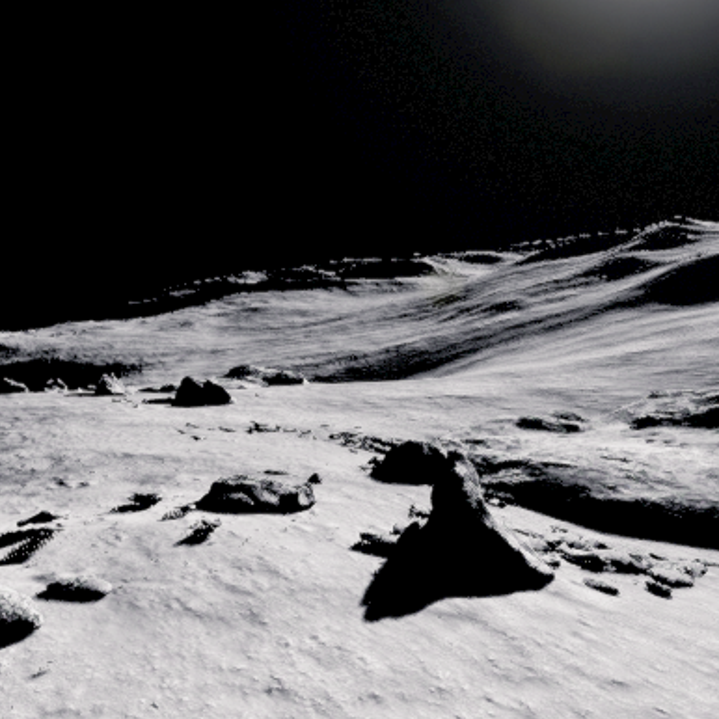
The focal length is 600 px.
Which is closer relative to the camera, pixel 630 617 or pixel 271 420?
pixel 630 617

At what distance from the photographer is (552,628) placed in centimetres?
1144

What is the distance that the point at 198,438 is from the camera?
35861mm

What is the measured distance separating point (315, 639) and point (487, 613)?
3.76 metres

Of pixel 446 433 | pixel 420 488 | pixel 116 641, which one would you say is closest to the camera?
pixel 116 641

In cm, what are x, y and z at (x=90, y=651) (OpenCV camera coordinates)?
(-422, 465, 928)

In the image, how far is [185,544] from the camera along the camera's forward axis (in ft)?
44.9

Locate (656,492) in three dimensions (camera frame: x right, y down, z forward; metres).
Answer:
(12.47, 5.69, 23.98)

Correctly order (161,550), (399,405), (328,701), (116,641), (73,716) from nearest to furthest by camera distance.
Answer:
(73,716) < (328,701) < (116,641) < (161,550) < (399,405)

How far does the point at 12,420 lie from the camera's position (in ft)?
152

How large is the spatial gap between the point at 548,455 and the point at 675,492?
7.27 meters

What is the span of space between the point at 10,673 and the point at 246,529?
6.84 metres

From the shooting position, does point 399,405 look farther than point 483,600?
Yes

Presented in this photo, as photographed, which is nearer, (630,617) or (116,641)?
(116,641)

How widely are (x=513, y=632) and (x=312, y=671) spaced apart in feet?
13.6

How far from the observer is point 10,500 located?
74.9 ft

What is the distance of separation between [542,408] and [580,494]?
99.7 feet

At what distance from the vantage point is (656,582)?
1567 cm

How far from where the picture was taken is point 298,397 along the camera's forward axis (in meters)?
64.5

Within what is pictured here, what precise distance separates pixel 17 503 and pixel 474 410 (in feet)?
130

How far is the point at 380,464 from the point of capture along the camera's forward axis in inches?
1242

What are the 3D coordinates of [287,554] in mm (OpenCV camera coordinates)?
(-1645, 4630, 13708)

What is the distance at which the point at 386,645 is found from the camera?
10174mm
